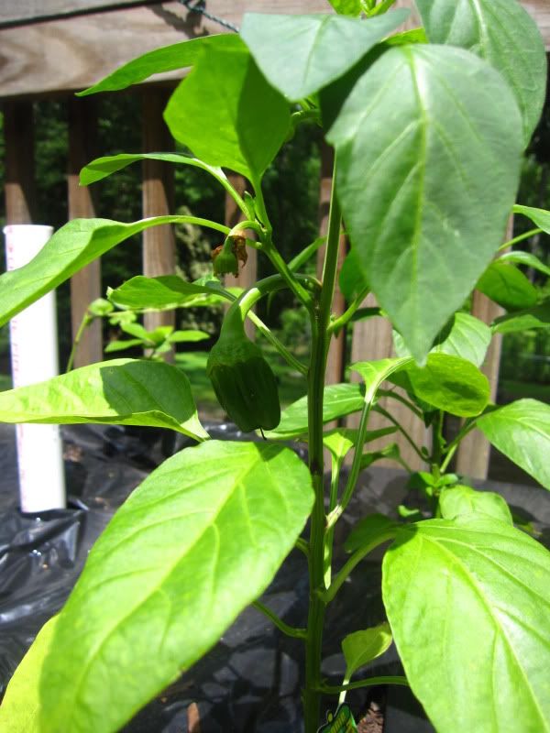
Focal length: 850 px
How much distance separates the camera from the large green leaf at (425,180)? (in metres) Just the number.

0.244

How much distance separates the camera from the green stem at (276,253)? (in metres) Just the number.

0.317

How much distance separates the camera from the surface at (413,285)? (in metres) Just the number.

0.241

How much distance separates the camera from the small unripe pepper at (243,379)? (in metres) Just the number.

0.322

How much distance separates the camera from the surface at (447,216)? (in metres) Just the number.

0.243

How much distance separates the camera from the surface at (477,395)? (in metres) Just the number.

0.377

